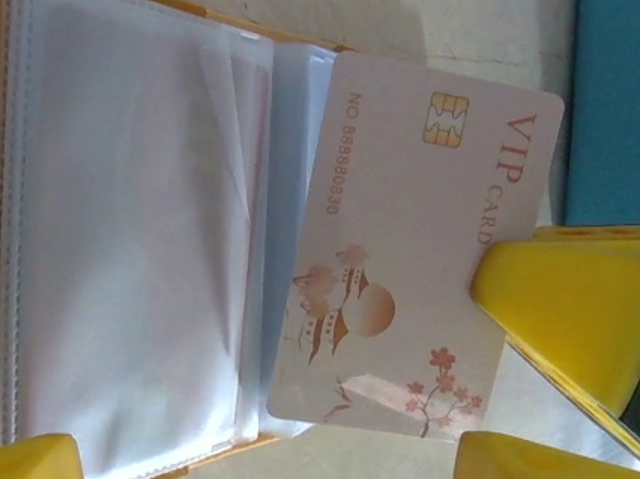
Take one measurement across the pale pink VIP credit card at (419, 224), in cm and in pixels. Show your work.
Actual size ≈ 8.4 cm
Opposite edges: (377, 428), (451, 73)
Size in the image = sqrt((451 - 377)^2 + (428 - 73)^2) = 363 px
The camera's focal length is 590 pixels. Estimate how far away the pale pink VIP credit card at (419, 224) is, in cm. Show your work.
Depth = focal length * actual size / size in the image = 590 * 8.4 / 363 = 13.7 cm
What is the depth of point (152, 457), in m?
0.12
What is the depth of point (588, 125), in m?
0.27
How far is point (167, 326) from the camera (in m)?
0.12
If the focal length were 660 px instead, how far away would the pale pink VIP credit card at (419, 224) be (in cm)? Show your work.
Depth = focal length * actual size / size in the image = 660 * 8.4 / 363 = 15.3 cm
